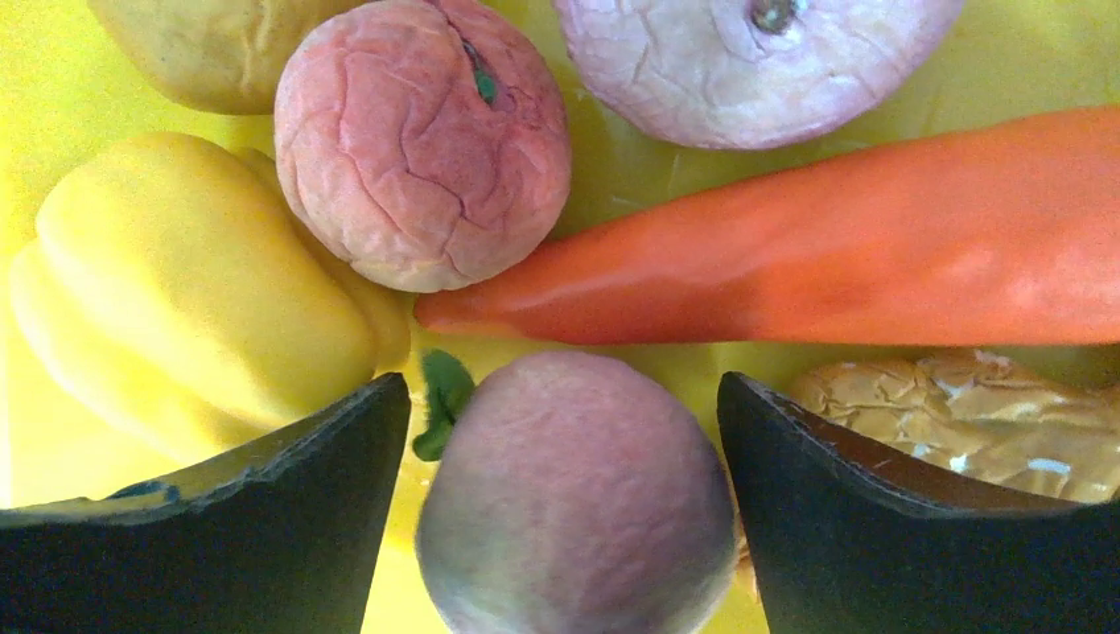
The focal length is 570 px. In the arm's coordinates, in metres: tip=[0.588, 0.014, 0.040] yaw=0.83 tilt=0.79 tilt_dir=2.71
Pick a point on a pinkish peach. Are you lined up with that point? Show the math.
Pinkish peach: at (425, 151)
Going straight down, the gripper lands at: (562, 384)
Gap right in the image ≈ -0.012 m
Gap up in the image ≈ 0.054 m
Image right, in the arm's axes = (cos(yaw), sin(yaw)) = (cos(0.83), sin(0.83)) = (0.675, 0.738)
Image up, in the arm's axes = (-sin(yaw), cos(yaw)) = (-0.738, 0.675)
Move = gap right · image right + gap up · image up = -0.012 · (0.675, 0.738) + 0.054 · (-0.738, 0.675) = (-0.048, 0.028) m
New position = tip + move = (0.588, 0.014) + (-0.048, 0.028) = (0.540, 0.042) m
Length of the move = √((-0.048)² + 0.028²) = 0.056 m
Lined up (within 0.02 m)? 0.056 ≥ 0.02, so no
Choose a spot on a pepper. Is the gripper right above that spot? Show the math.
Pepper: at (200, 322)
Going straight down, the gripper lands at: (562, 384)
Gap right in the image ≈ -0.065 m
Gap up in the image ≈ 0.021 m
Image right, in the arm's axes = (cos(yaw), sin(yaw)) = (cos(0.83), sin(0.83)) = (0.675, 0.738)
Image up, in the arm's axes = (-sin(yaw), cos(yaw)) = (-0.738, 0.675)
Move = gap right · image right + gap up · image up = -0.065 · (0.675, 0.738) + 0.021 · (-0.738, 0.675) = (-0.059, -0.034) m
New position = tip + move = (0.588, 0.014) + (-0.059, -0.034) = (0.529, -0.020) m
Length of the move = √((-0.059)² + (-0.034)²) = 0.068 m
Lined up (within 0.02 m)? 0.068 ≥ 0.02, so no
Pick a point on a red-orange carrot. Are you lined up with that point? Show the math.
Red-orange carrot: at (935, 241)
Going straight down, the gripper lands at: (562, 384)
Gap right in the image ≈ 0.077 m
Gap up in the image ≈ 0.038 m
Image right, in the arm's axes = (cos(yaw), sin(yaw)) = (cos(0.83), sin(0.83)) = (0.675, 0.738)
Image up, in the arm's axes = (-sin(yaw), cos(yaw)) = (-0.738, 0.675)
Move = gap right · image right + gap up · image up = 0.077 · (0.675, 0.738) + 0.038 · (-0.738, 0.675) = (0.024, 0.082) m
New position = tip + move = (0.588, 0.014) + (0.024, 0.082) = (0.612, 0.096) m
Length of the move = √(0.024² + 0.082²) = 0.085 m
Lined up (within 0.02 m)? 0.085 ≥ 0.02, so no
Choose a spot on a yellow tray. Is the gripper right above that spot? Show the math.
Yellow tray: at (1024, 60)
Going straight down, the gripper lands at: (562, 384)
Gap right in the image ≈ 0.105 m
Gap up in the image ≈ 0.080 m
Image right, in the arm's axes = (cos(yaw), sin(yaw)) = (cos(0.83), sin(0.83)) = (0.675, 0.738)
Image up, in the arm's axes = (-sin(yaw), cos(yaw)) = (-0.738, 0.675)
Move = gap right · image right + gap up · image up = 0.105 · (0.675, 0.738) + 0.080 · (-0.738, 0.675) = (0.012, 0.131) m
New position = tip + move = (0.588, 0.014) + (0.012, 0.131) = (0.600, 0.145) m
Length of the move = √(0.012² + 0.131²) = 0.132 m
Lined up (within 0.02 m)? 0.132 ≥ 0.02, so no
